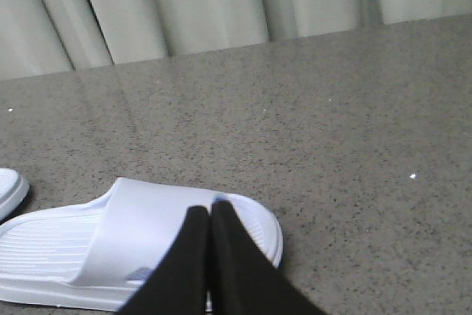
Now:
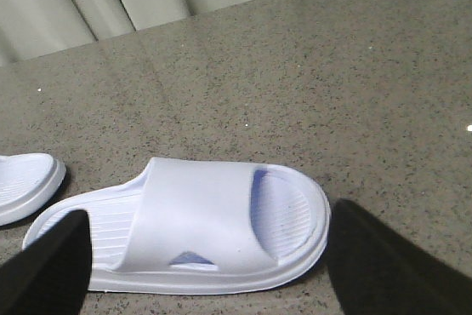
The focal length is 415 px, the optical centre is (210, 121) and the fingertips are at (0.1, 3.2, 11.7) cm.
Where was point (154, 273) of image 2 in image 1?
[109, 289]
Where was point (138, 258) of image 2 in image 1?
[94, 272]
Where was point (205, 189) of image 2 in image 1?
[166, 210]
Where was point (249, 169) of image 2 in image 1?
[210, 196]
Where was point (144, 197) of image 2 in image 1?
[105, 216]
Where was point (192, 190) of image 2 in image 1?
[154, 210]
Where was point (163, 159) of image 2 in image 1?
[128, 180]
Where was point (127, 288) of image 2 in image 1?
[80, 303]
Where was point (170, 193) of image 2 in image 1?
[132, 211]
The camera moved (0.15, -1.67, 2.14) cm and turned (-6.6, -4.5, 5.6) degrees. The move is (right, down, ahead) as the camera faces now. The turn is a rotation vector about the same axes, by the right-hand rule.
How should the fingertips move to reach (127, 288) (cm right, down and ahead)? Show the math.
In image 1: (80, 303)
Lens distortion: small
Corrected for the turn = (80, 303) rotated by (6.6, 4.5, -5.6) degrees = (135, 255)
Parallax in y = 255 - 288 = -33 px
Pixels from centre = 255 - 121 = 134 px
Depth = (focal length * move down - pixels from centre * move ahead) / parallax = (415 * (-1.67) - 134 * 2.14) / (-33) = (-693.05 - 286.76) / (-33) = -979.81 / (-33) = 29.7 cm
Right of the camera ≈ -5.9 cm
Down from the camera ≈ 11.8 cm
Offset = (right, down, depth) - fingertips = (-5.9, 11.8, 29.7) - (0.1, 3.2, 11.7) = (-6.0, 8.6, 18.0) cm
Is that point where the fingertips would close? no
